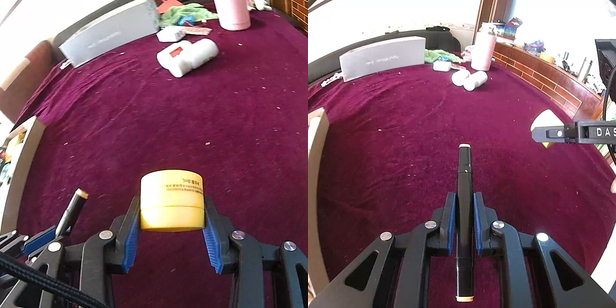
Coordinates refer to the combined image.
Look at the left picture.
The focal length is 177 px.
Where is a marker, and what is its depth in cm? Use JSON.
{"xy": [74, 210], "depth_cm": 15.2}
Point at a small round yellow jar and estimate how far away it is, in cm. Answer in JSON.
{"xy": [173, 199], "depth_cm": 9.6}
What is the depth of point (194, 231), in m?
0.138
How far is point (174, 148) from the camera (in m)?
0.185
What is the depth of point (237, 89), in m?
0.197
